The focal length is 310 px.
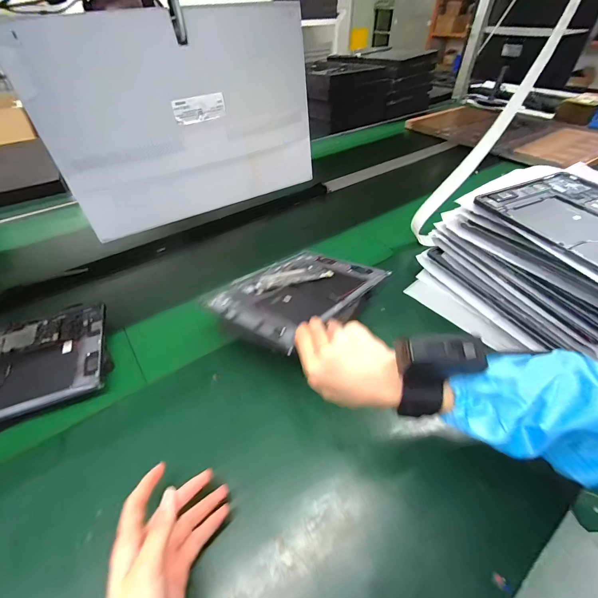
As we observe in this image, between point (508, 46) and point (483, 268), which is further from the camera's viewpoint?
point (508, 46)

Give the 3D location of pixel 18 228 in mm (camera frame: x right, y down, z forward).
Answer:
(-733, -183, 801)

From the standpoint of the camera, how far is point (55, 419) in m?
0.365

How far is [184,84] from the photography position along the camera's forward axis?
49.9 cm

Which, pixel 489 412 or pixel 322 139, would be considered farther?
pixel 322 139

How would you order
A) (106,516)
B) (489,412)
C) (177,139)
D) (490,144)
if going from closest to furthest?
(489,412)
(106,516)
(490,144)
(177,139)

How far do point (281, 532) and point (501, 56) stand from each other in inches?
72.23

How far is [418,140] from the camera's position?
1153 mm

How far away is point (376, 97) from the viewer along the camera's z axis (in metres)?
1.191

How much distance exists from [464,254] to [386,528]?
0.384 metres

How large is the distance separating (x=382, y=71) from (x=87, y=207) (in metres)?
1.140

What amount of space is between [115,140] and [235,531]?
1.853 ft

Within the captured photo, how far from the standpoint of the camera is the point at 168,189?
0.561m

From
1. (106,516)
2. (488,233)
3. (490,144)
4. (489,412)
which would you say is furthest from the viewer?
(490,144)

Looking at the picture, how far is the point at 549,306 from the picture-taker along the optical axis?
15.16 inches

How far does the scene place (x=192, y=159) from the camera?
56.2 cm

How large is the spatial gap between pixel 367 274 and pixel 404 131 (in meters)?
0.926

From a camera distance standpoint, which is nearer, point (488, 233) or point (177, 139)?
point (488, 233)

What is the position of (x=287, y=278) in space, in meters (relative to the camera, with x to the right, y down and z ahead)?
(-0.019, -0.033, 0.486)

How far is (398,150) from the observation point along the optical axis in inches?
46.97

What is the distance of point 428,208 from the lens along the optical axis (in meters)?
0.571

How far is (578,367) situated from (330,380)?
0.672 feet

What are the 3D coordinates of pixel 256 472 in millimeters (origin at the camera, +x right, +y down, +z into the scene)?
(-47, 189, 334)
